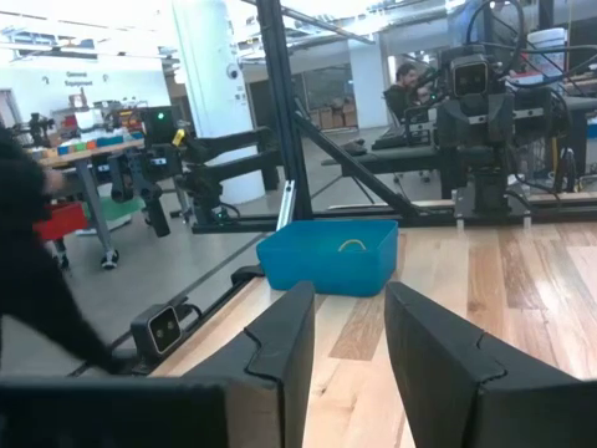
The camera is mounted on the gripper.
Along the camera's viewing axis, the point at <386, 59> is 4.1 m out.
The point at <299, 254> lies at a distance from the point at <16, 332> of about 2.7 m.
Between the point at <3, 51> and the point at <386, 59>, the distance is 3.8 m.
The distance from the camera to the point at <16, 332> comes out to 2.5 m.
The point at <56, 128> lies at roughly 3.5 m from the camera.
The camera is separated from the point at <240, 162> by 0.9 m.
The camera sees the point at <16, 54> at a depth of 4.1 m.
